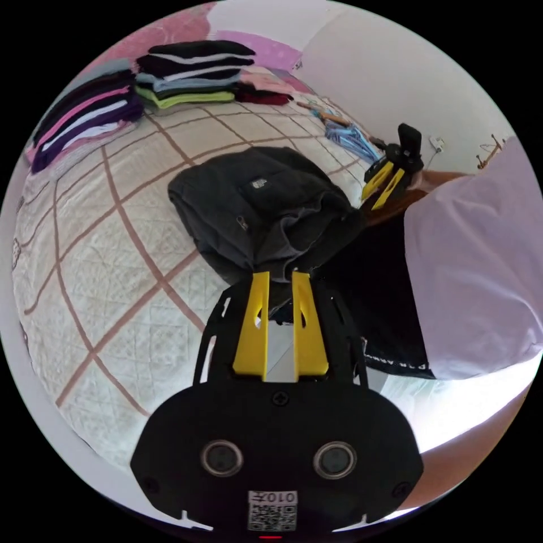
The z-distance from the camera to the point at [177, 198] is 22.9 cm.
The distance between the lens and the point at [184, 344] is 24.1 cm.
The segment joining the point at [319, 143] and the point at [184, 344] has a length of 91.1 cm.
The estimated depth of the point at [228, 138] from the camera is 37.6 cm.
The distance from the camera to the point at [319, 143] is 58.2 cm.
